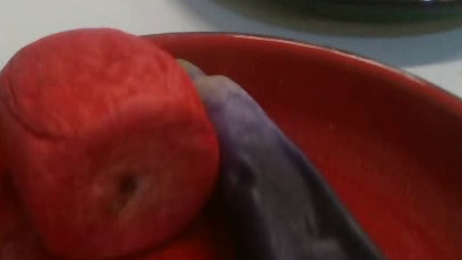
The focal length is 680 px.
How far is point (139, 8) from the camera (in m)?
0.358
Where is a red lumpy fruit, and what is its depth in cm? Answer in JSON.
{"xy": [110, 142], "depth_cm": 20.5}
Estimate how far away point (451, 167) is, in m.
0.244
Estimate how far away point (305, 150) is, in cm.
27.0
